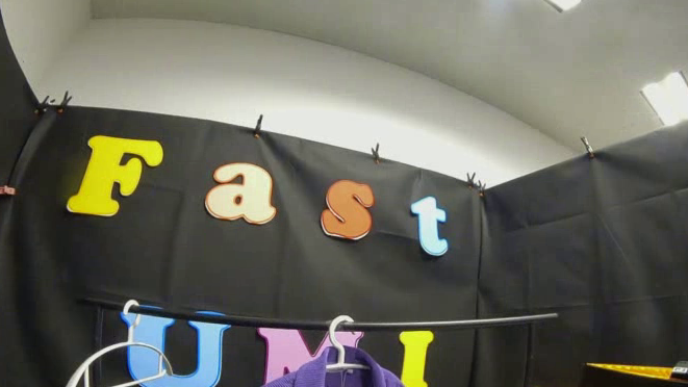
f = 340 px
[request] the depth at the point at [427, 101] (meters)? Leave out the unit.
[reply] 2.595
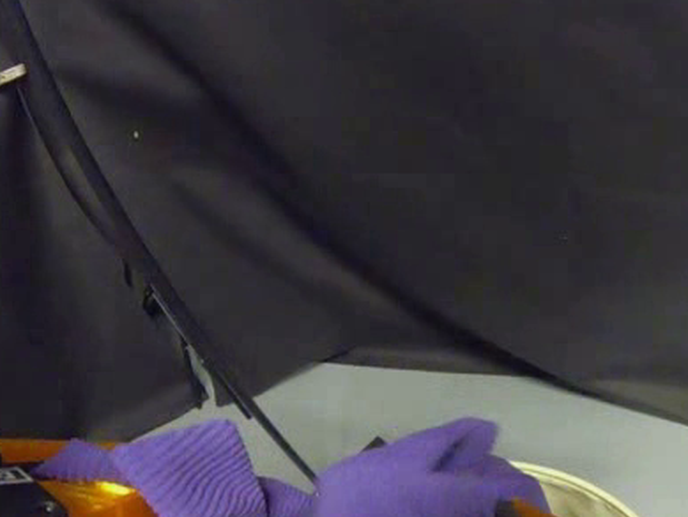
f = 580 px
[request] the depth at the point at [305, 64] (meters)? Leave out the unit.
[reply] 0.662
